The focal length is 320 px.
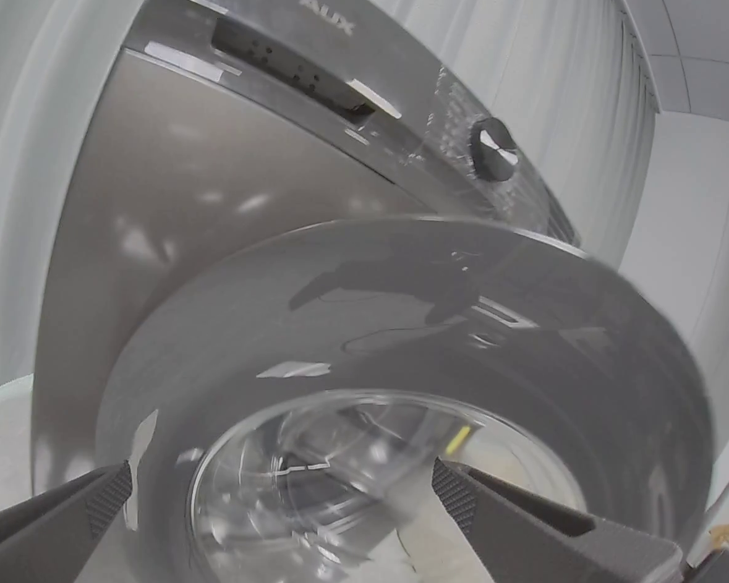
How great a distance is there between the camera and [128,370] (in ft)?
0.560

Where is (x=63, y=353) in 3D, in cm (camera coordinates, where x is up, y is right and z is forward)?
(-4.4, -21.2, 16.1)

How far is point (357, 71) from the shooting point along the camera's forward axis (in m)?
0.199

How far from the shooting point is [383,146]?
23.5cm

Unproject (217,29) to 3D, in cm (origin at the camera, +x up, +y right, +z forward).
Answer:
(16.6, -7.9, 15.2)

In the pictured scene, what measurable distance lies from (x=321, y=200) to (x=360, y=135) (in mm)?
56

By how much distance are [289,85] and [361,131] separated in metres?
0.061

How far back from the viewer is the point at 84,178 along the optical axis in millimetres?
140

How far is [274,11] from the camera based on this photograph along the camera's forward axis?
158 mm

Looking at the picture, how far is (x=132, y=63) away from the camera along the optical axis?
132 millimetres

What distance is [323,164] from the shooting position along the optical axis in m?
0.219

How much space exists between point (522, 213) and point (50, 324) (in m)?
0.450

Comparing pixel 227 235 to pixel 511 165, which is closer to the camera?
pixel 227 235

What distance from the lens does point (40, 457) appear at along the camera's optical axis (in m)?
0.165

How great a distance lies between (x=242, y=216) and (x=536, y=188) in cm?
33.5

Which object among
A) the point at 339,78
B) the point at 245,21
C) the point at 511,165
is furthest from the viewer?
the point at 511,165

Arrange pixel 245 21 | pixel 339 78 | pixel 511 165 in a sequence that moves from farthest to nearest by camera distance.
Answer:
pixel 511 165 > pixel 339 78 > pixel 245 21

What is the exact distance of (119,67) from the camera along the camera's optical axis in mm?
129

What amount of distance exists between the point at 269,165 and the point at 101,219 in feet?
0.383

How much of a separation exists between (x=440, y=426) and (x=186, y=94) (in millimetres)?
483

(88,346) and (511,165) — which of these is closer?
(88,346)

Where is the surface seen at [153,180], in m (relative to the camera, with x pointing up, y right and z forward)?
(0.072, -0.127, 0.163)
